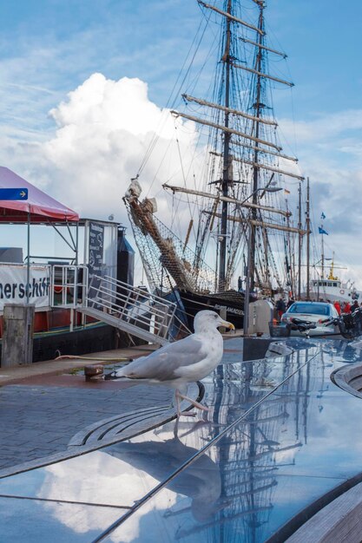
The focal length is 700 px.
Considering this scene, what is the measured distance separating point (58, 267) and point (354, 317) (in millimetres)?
8320

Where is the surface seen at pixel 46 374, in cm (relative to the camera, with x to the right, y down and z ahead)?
(-259, 198, 1351)

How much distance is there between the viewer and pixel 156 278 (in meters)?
37.9

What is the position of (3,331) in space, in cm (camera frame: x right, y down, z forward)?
(-381, 130, 1509)

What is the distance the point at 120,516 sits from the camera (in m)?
3.72

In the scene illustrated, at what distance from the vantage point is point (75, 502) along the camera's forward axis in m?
4.02

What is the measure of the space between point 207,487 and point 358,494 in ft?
2.89

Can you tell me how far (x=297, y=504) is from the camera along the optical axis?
151 inches

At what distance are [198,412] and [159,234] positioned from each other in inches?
1145

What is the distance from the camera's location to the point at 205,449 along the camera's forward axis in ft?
17.4

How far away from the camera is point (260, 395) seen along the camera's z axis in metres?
8.09

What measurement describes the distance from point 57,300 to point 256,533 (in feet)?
52.4

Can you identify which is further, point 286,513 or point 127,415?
point 127,415

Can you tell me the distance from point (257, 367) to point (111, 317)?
30.4 feet

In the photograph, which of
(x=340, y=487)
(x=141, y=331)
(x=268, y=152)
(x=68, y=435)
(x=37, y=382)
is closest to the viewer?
(x=340, y=487)

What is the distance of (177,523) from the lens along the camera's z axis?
3570mm

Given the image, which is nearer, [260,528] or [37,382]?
[260,528]

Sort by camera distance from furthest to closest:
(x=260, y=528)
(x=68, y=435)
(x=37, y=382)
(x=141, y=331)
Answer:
1. (x=141, y=331)
2. (x=37, y=382)
3. (x=68, y=435)
4. (x=260, y=528)

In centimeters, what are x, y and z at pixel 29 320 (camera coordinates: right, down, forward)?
(-324, 105, 1505)

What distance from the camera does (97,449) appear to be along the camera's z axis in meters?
5.50

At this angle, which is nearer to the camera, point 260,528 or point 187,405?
point 260,528

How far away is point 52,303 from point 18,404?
863cm

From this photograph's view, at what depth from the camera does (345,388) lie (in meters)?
8.59
